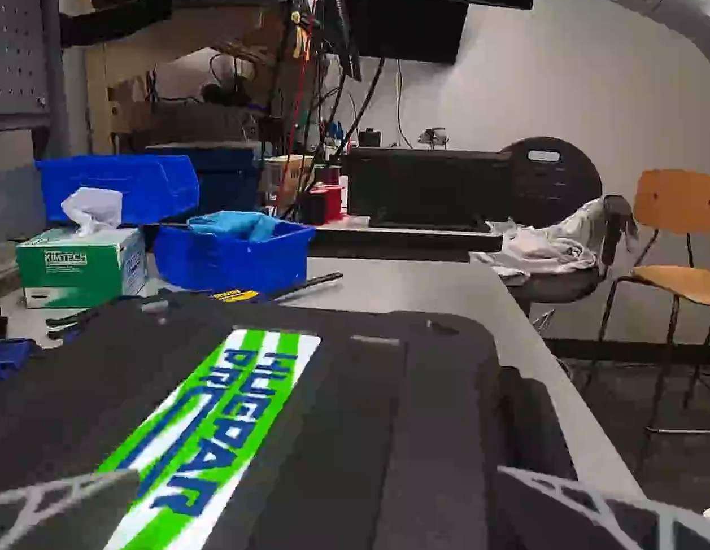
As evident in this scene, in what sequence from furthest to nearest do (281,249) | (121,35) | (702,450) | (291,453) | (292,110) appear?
(702,450), (292,110), (121,35), (281,249), (291,453)

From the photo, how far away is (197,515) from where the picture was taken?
0.135 metres

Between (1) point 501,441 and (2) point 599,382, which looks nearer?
(1) point 501,441

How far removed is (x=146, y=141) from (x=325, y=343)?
106.1 cm

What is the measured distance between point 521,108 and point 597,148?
0.384 meters

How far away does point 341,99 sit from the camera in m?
2.211

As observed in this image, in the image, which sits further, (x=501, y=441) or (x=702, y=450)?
(x=702, y=450)

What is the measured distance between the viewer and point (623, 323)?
100.98 inches

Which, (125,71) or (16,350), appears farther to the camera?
(125,71)

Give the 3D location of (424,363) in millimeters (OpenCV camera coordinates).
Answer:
(30, 36, 225)

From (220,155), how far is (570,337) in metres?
2.052

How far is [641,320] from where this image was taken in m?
2.557

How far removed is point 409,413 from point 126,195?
1.925 ft

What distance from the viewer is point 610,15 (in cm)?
230.1

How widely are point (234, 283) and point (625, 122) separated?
231.3 cm

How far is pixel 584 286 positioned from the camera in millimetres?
1785

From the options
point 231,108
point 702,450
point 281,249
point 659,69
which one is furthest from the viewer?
point 659,69

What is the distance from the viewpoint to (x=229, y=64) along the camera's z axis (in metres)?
1.895

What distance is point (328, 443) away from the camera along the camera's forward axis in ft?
0.556

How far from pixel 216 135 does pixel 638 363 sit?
2284 mm

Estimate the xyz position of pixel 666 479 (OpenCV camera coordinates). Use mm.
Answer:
(1043, 662, 1731)

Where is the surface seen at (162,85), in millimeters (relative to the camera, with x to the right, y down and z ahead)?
(-466, -474, 1331)

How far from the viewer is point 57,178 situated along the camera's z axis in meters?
0.664
